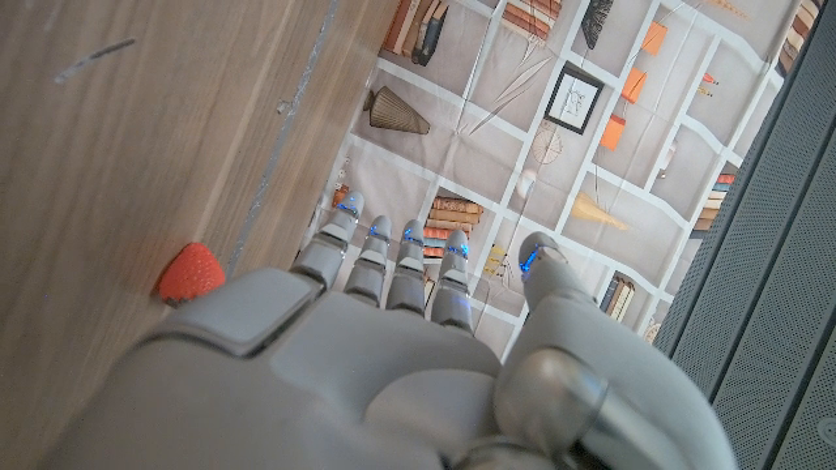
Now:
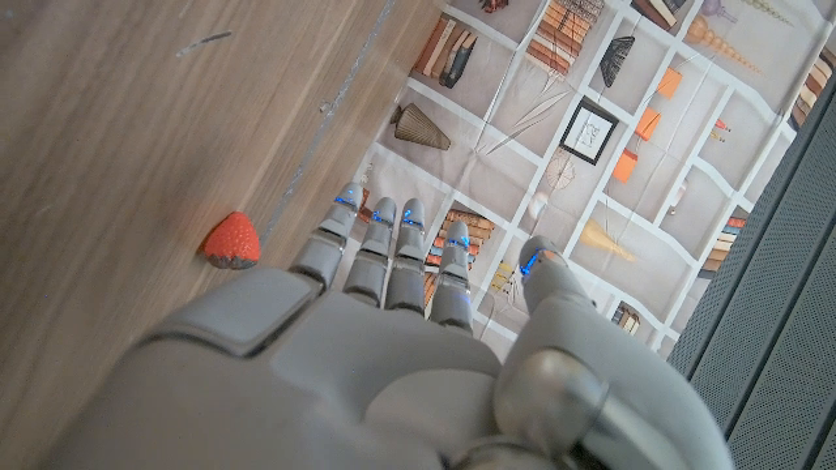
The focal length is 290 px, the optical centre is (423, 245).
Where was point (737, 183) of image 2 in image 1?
[726, 138]
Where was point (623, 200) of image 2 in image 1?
[613, 168]
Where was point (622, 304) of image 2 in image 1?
[616, 274]
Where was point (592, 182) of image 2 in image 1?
[580, 152]
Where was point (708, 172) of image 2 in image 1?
[697, 130]
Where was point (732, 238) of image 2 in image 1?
[722, 195]
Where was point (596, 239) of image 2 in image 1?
[587, 211]
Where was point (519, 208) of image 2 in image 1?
[507, 188]
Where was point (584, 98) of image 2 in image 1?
[567, 63]
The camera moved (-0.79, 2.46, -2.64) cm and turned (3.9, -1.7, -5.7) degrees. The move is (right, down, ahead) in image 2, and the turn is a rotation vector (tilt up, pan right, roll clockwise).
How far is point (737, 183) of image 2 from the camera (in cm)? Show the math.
In image 1: (726, 138)
Lens distortion: small, but non-square pixels can throw off triangulation
Estimated depth ≈ 67.9 cm
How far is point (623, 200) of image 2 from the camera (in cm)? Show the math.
In image 1: (613, 168)
Lens distortion: small
Without the rotation = (613, 168) rotated by (-3.9, 1.7, 5.7) degrees = (629, 207)
Shift in y = 207 - 200 = 7 px, too small to triangulate
Estimated depth ≈ 66.5 cm
